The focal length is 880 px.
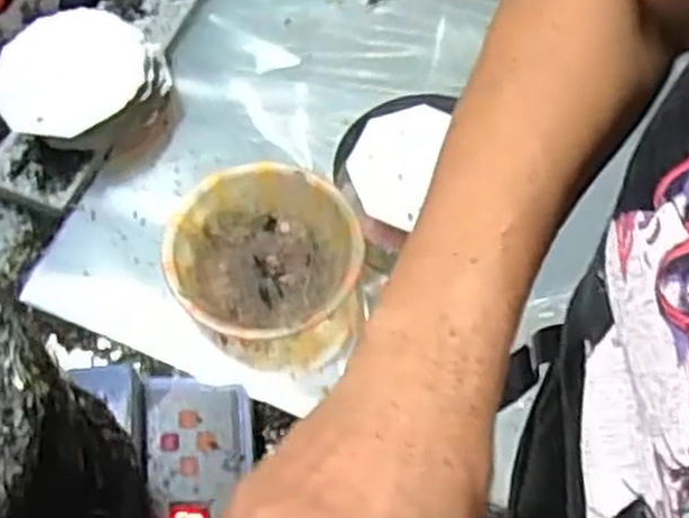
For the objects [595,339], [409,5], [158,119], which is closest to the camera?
[595,339]

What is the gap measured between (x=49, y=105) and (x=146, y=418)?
335 mm

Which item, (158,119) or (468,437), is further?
(158,119)

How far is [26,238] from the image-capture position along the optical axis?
88.9 centimetres

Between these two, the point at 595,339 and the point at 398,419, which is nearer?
the point at 398,419

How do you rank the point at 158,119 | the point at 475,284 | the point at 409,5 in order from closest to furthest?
the point at 475,284 < the point at 158,119 < the point at 409,5

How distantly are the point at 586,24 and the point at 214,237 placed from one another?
573mm

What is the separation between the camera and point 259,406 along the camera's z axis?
81.1 cm

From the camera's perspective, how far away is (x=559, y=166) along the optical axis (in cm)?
34.5

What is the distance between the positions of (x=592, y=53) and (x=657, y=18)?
4.3 centimetres

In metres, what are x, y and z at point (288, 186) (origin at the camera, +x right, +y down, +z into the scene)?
(-0.056, -0.072, 0.865)

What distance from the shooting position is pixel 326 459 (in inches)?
11.53

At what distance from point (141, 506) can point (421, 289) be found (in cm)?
32.4

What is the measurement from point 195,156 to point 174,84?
8.5 centimetres

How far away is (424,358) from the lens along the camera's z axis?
1.010 ft

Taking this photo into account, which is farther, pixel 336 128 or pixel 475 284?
pixel 336 128

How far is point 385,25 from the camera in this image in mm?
1034

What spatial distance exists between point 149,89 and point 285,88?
0.580 feet

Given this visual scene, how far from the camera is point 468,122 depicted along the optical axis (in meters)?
0.366

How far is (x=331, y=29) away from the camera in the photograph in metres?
1.027

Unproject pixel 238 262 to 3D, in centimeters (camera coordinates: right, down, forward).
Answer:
(-10.6, 0.4, 86.4)

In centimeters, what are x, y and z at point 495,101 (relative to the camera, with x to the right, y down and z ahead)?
(6.1, -6.4, 36.1)

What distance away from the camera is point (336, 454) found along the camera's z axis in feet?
0.961
